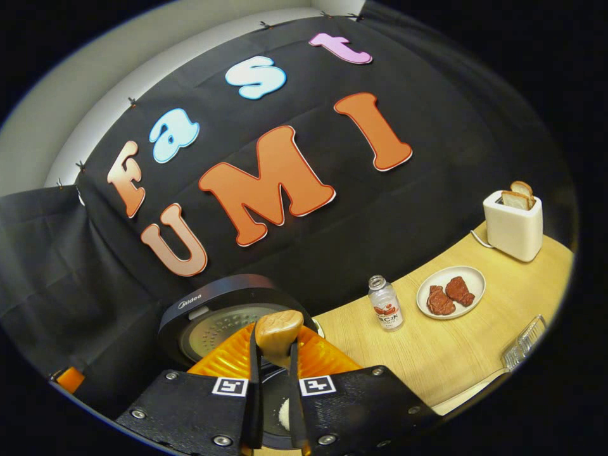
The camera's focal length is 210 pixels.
> What is the true 3D distance from the spot at (372, 331) to the spot at (331, 95) (inches)?
32.9
> Which is the closer of the two, the spot at (203, 313) or the spot at (322, 88)?
spot at (203, 313)
> how far is the spot at (346, 230) from the spot at (322, 88) in real life
(Unit: inches)
21.9
> I'm trying to tell which is farther from the camera, the spot at (346, 230) or the spot at (372, 331).
spot at (346, 230)
> Report the point-to-point distance between the spot at (177, 116) and the spot at (203, 313). (Unit: inches)
31.6
> What's the distance from my viewpoint to the spot at (343, 234) (inches)?
25.8
> 50 inches — is the spot at (331, 95) closer than that to the camera? (Y/N)
Y
